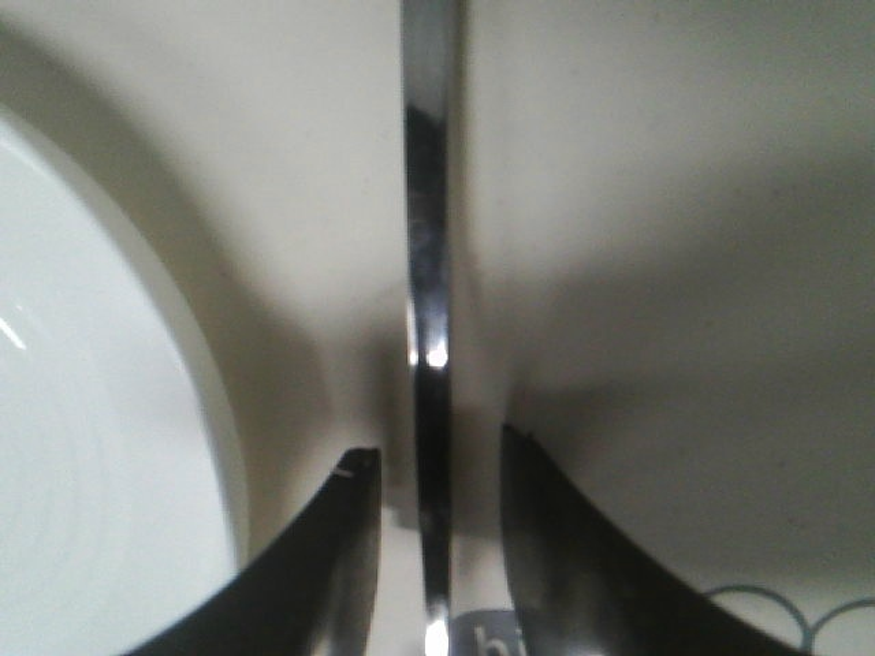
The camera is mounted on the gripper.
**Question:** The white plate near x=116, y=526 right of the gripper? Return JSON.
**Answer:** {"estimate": false}

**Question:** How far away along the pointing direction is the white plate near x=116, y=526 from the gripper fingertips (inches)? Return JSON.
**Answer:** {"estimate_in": 0.9}

